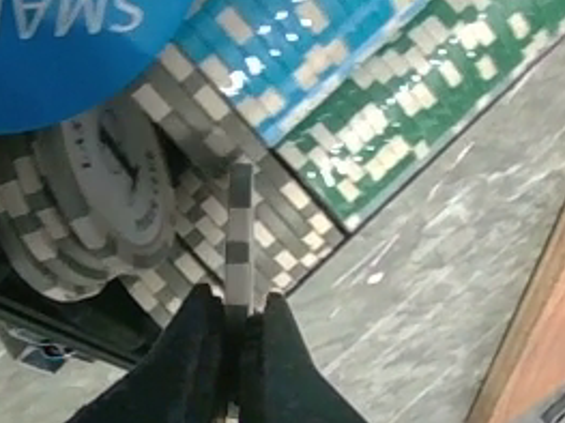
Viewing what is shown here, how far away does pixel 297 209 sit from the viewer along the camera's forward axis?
0.181m

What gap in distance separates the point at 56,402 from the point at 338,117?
0.133m

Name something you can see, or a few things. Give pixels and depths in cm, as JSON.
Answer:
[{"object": "thin grey-and-white striped chip", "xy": [241, 213], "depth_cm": 15.1}]

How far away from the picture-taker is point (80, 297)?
160mm

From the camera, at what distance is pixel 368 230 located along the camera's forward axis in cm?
30.6

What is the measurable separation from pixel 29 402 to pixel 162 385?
166 millimetres

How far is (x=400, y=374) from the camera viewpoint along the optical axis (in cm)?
41.6

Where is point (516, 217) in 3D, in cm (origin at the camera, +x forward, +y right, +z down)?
(37.7, 9.5, 0.3)

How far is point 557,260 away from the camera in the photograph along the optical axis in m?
0.415

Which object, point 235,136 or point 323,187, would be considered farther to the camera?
point 323,187

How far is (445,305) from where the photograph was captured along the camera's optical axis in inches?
15.60

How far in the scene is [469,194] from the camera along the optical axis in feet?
1.102

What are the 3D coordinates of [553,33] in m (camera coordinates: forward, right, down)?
(0.189, 0.055, -0.036)

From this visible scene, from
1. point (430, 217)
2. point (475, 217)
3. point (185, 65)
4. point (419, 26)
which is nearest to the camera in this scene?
point (185, 65)

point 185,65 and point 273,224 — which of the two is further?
point 273,224

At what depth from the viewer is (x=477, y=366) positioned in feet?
1.579

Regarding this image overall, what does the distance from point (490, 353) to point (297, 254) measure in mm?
315
